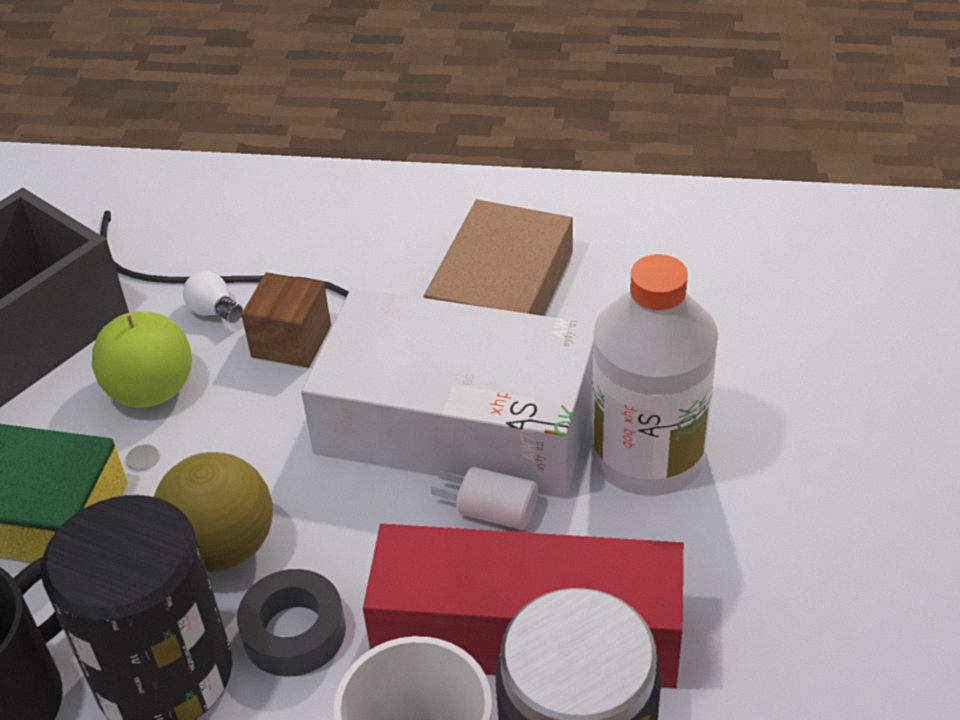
Measure the bottle at (652, 381) to the block at (505, 576), straight line.
Options: 131 mm | 231 mm | 74 mm | 42 mm
131 mm
So how far away from us is the block at (505, 576) in this picture?
Options: 225 mm | 713 mm | 401 mm
713 mm
The can at (138, 609): more than 2000 mm from the lens or not?
Options: No | Yes
No
how far away is pixel (100, 366) from the camera in this shot
Options: 450 mm | 852 mm | 1613 mm | 237 mm
852 mm
Can you tell how far the cube at (286, 319) is from the camera?
Options: 1739 mm | 3455 mm | 440 mm | 875 mm
875 mm
